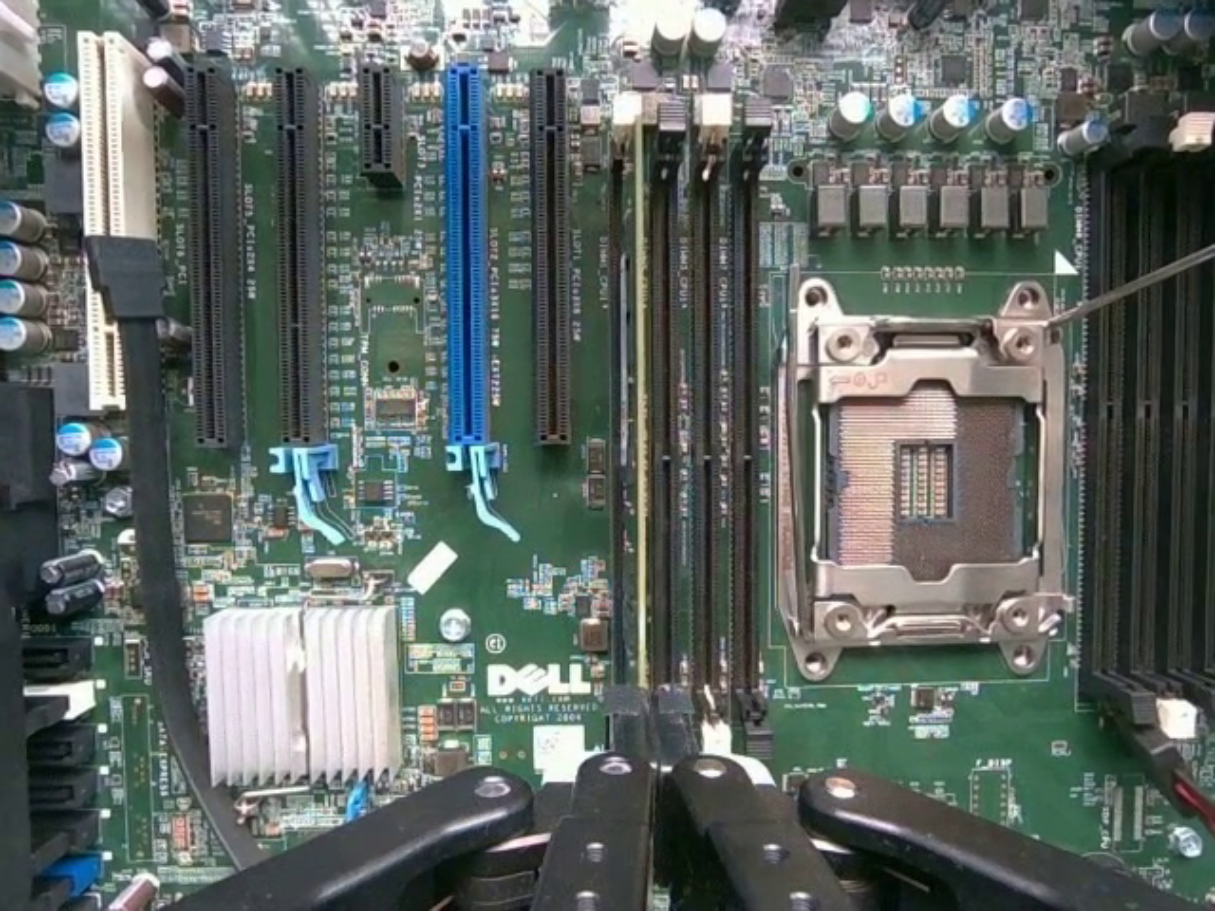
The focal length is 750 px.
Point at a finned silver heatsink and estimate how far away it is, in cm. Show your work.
Location: (300, 682)
Opposite edges: (208, 698), (398, 690)
Apparent span = sqrt((398 - 208)**2 + (698 - 690)**2) = 190 px
Real span ~ 4.5 cm
Depth = focal length * real span / apparent span = 750 * 4.5 / 190 = 17.8 cm
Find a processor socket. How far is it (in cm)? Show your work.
Location: (921, 427)
Opposite edges: (918, 320), (925, 645)
Apparent span = sqrt((925 - 918)**2 + (645 - 320)**2) = 325 px
Real span ~ 8.3 cm
Depth = focal length * real span / apparent span = 750 * 8.3 / 325 = 19.2 cm
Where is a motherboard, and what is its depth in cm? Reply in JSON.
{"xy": [614, 346], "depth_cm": 18.8}
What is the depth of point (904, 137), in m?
0.190
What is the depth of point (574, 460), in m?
0.190
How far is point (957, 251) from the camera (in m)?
0.192
